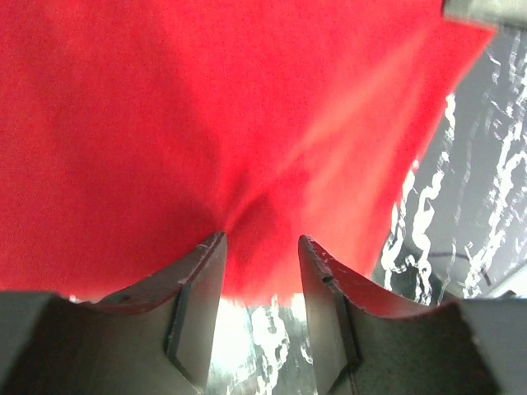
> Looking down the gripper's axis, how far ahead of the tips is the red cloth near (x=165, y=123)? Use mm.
About 24 mm.
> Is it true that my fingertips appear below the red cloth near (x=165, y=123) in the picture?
Yes.
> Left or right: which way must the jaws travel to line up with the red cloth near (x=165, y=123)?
Left.
